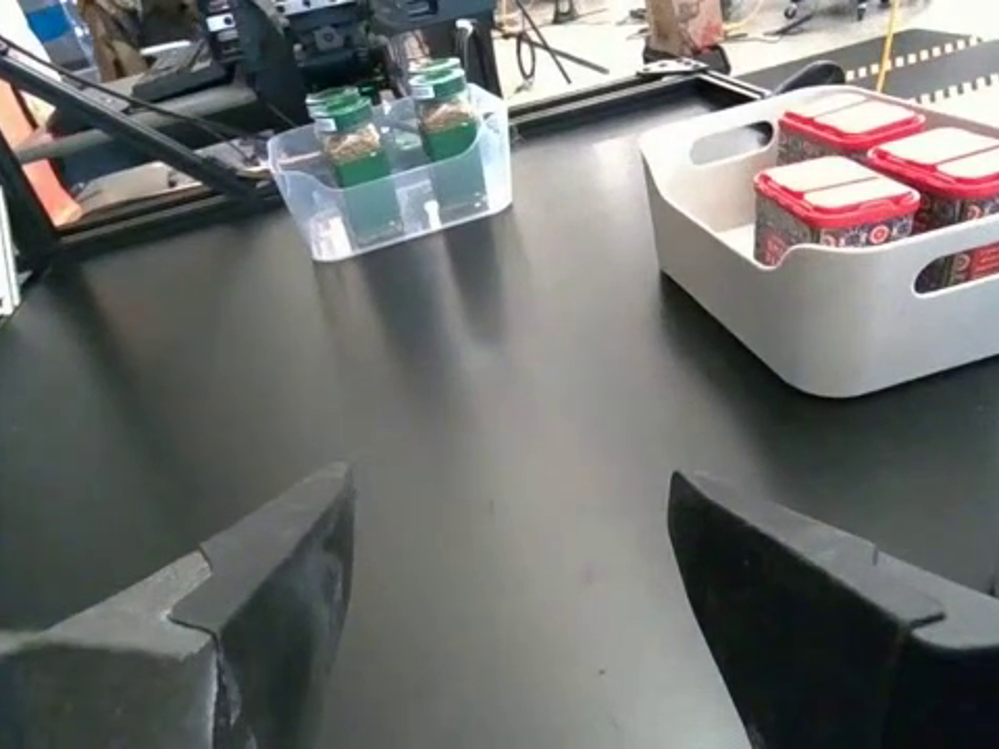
[request] To look directly at the green-lidded spice jar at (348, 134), should a person facing the camera head-on turn right or left?
[reply] right
[request] If the camera pans right, will the red box at (829, 204) drift toward the middle of the frame?
[reply] yes
